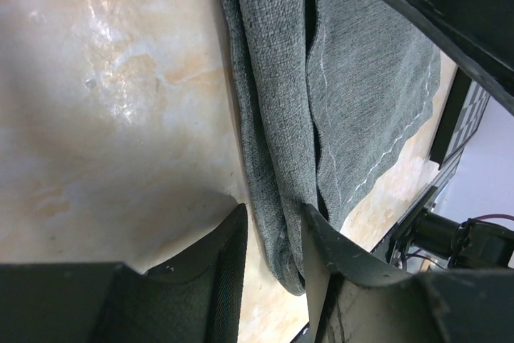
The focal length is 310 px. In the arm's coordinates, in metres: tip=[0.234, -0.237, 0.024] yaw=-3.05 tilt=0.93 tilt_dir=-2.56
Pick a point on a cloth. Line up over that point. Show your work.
Cloth: at (337, 85)
Where the gripper would land: (264, 206)
Offset right in the picture: about 0.052 m
Offset up in the picture: about 0.051 m
Picture right, in the arm's axes = (cos(yaw), sin(yaw)) = (cos(-3.05), sin(-3.05)) = (-0.996, -0.091)
Picture up, in the arm's axes = (-sin(yaw), cos(yaw)) = (0.091, -0.996)
Move = offset right * picture right + offset up * picture up = 0.052 * (-0.996, -0.091) + 0.051 * (0.091, -0.996) = (-0.047, -0.056) m
New position = tip + move = (0.234, -0.237) + (-0.047, -0.056) = (0.187, -0.293) m
Length of the move = sqrt((-0.047)^2 + (-0.056)^2) = 0.073 m
Lined up to begin with (within 0.02 m)? 0.073 >= 0.02, so no
